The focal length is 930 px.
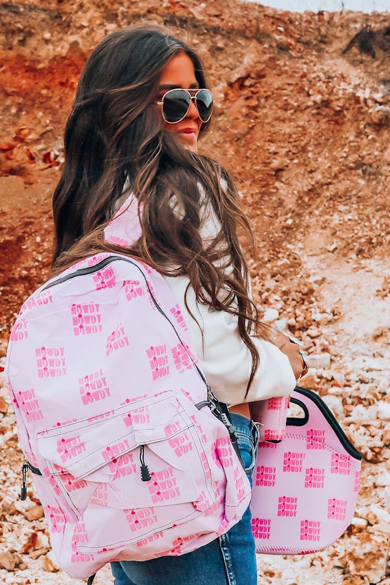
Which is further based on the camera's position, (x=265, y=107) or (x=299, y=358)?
(x=265, y=107)

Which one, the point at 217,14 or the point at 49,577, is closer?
the point at 49,577

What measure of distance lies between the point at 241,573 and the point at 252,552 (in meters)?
0.05

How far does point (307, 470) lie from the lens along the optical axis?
2072 mm

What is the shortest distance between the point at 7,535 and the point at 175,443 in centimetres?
399

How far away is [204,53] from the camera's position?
924cm

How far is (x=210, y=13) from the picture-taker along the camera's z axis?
966cm

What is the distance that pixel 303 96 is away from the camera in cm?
915

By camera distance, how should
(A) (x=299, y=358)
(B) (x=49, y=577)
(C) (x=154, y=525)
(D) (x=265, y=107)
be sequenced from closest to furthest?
(C) (x=154, y=525) < (A) (x=299, y=358) < (B) (x=49, y=577) < (D) (x=265, y=107)

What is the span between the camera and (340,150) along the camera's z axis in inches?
343

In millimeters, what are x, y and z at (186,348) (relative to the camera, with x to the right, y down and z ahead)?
(-16, 98, 1620)

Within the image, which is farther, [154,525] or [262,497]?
[262,497]

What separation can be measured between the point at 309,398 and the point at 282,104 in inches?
286

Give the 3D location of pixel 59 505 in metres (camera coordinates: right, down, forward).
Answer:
(-0.25, 0.39, 1.66)

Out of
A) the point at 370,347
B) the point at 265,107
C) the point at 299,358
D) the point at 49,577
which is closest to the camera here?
the point at 299,358

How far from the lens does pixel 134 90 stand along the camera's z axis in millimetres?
1829

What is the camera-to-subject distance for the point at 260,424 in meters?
1.92

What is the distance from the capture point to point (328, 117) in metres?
9.00

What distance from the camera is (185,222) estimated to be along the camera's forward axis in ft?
5.57

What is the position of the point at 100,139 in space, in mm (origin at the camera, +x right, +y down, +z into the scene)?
(-189, -299, 1884)

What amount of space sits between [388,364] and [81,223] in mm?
5133

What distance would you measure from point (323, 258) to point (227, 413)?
6.18 m

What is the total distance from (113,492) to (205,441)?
7.1 inches
